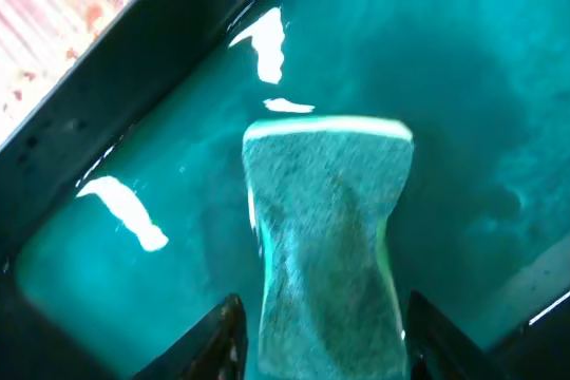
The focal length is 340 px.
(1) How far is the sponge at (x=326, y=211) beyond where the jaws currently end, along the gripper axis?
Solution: In the gripper's forward direction, the gap from the tips to the sponge at (x=326, y=211) measures 3 cm.
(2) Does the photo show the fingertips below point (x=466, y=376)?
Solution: No.
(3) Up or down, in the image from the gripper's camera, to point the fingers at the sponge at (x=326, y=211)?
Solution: Aiming the end effector at the sponge at (x=326, y=211) requires, in the camera image, a move up.
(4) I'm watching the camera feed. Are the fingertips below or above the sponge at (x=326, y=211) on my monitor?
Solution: The fingertips appear below the sponge at (x=326, y=211) in the image.
